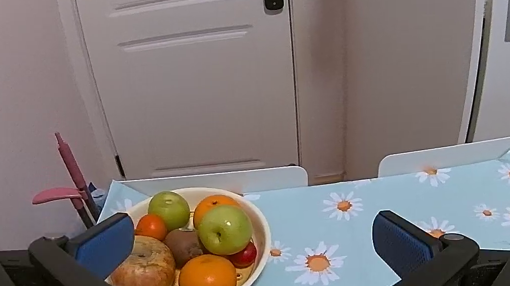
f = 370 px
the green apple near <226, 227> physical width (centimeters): 5.5
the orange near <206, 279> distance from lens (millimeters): 339
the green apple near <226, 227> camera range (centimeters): 36.1
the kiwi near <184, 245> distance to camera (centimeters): 37.8
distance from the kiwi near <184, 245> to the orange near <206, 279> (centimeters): 5.3
